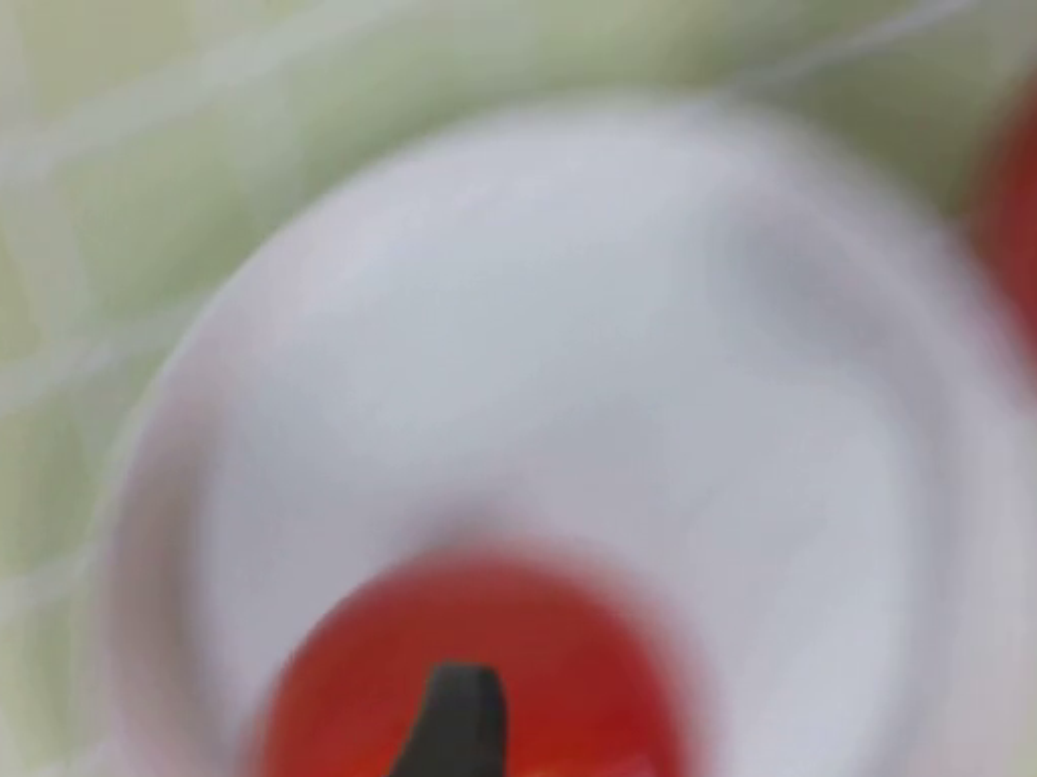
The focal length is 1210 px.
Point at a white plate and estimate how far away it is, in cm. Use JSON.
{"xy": [799, 463], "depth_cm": 24.5}
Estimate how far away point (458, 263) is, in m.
0.246
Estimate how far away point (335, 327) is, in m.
0.250
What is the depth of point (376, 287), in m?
0.248
